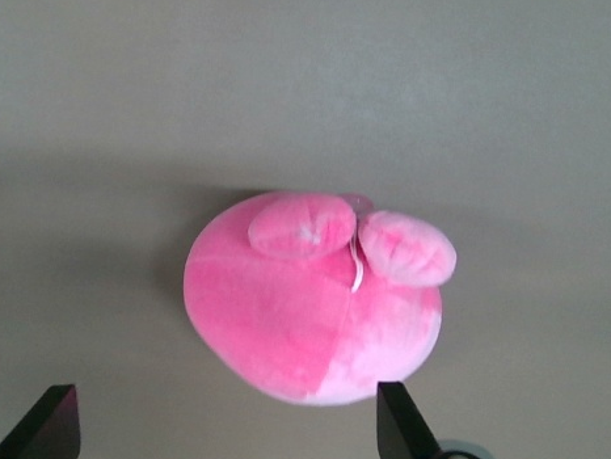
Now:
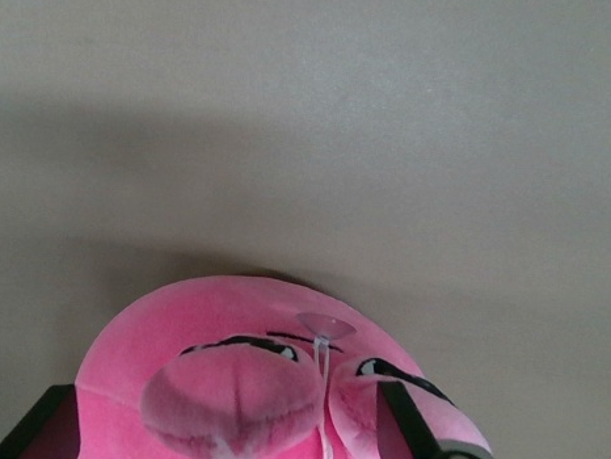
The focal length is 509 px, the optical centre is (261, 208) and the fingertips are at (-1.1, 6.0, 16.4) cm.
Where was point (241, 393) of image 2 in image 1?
[311, 206]
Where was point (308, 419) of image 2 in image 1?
[347, 227]
